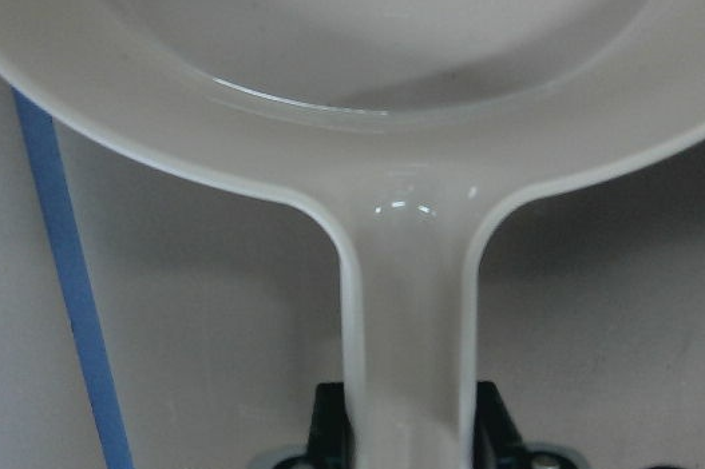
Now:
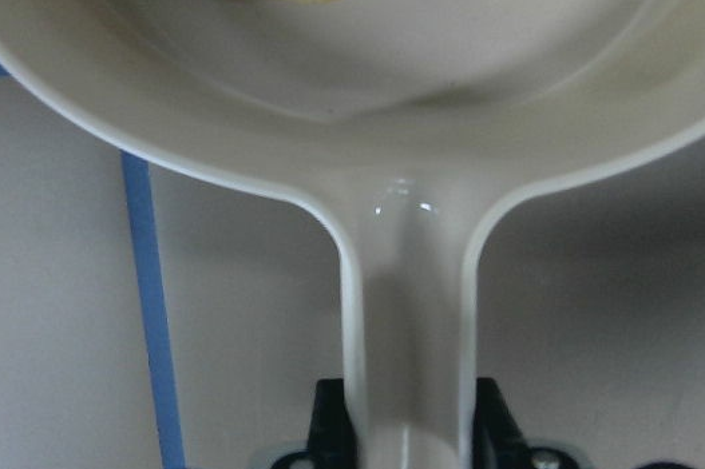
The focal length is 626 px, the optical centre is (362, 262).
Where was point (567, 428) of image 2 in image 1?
[564, 374]
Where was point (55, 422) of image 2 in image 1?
out of view
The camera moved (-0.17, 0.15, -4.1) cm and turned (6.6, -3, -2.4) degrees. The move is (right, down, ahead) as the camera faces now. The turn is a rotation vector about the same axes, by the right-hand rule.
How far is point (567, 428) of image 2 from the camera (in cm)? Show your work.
In image 1: (564, 374)
Lens distortion: small
Without the rotation = (564, 374) rotated by (-6.6, 3, 2.4) degrees = (601, 463)
Shift in y = 463 - 428 = 35 px
Pixels from centre = 463 - 262 = 201 px
Depth = (focal length * move down - pixels from centre * move ahead) / shift = (626 * 0.15 - 201 * (-4.1)) / 35 = (93.9 - (-824.1)) / 35 = 918 / 35 = 26.2 cm
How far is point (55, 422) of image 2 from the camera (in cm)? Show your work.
In image 1: out of view, so can't triangulate
Depth by eye ~ 26.5 cm
